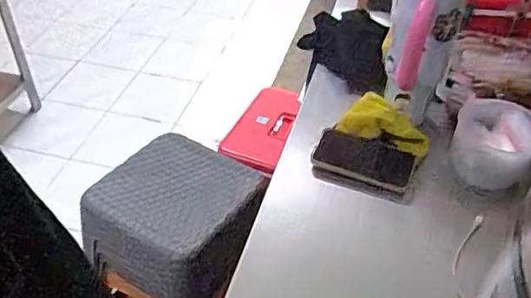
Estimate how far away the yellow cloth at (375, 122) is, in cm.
87.7
